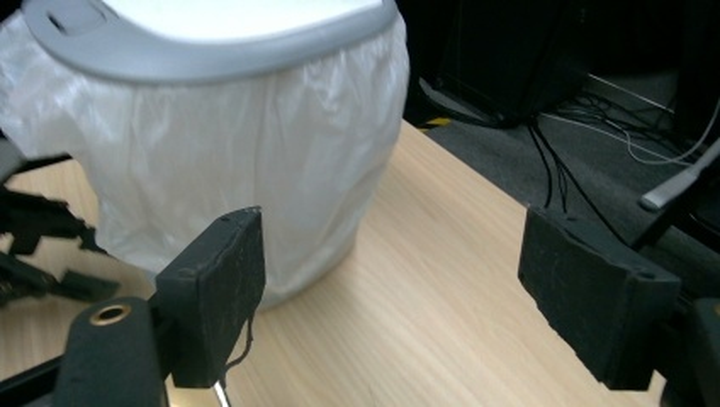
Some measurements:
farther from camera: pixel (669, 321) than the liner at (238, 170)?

nope

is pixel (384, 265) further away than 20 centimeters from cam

yep

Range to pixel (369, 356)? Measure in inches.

12.8 inches

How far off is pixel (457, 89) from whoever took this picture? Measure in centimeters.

182.0 centimeters

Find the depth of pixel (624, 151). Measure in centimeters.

168.6 centimeters

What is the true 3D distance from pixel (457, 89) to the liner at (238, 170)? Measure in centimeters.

179.5 centimeters

